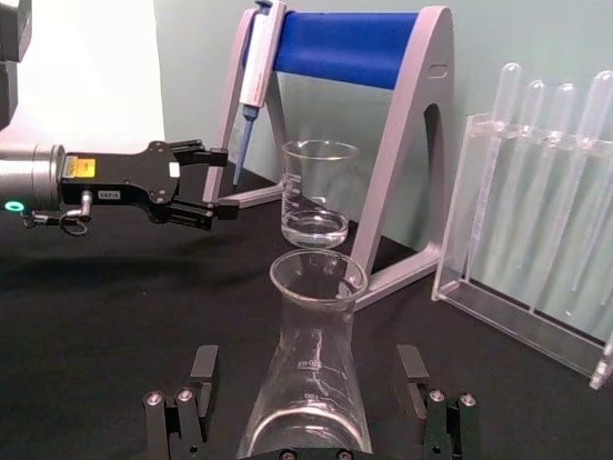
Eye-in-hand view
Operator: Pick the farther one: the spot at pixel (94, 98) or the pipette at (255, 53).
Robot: The spot at pixel (94, 98)
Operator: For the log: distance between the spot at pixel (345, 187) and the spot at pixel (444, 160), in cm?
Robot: 12.5 cm
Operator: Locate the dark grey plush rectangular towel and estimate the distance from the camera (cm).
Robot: Not visible
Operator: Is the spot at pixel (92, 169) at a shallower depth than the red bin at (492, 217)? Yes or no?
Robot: No red bin in this image
